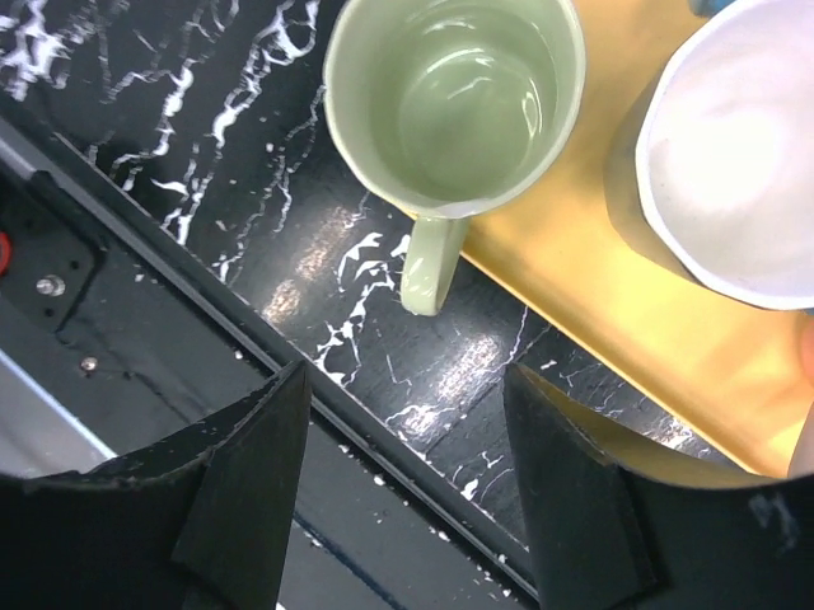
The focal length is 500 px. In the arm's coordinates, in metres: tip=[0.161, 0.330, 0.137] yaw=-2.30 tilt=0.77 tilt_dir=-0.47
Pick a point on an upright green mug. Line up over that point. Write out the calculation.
Upright green mug: at (453, 102)
Spot straight below the gripper: (464, 317)
Error right in the picture ≈ -0.005 m
Error up in the picture ≈ 0.109 m
Picture right, in the arm's axes = (cos(yaw), sin(yaw)) = (cos(-2.30), sin(-2.30)) = (-0.666, -0.746)
Picture up, in the arm's axes = (-sin(yaw), cos(yaw)) = (0.746, -0.666)
Move = error right × picture right + error up × picture up = -0.005 × (-0.666, -0.746) + 0.109 × (0.746, -0.666) = (0.085, -0.069) m
Goal = tip + move = (0.161, 0.330) + (0.085, -0.069) = (0.246, 0.261) m
Distance to move = √(0.085² + (-0.069)²) = 0.109 m
Lined up before the move (within 0.02 m)? 0.109 ≥ 0.02, so no
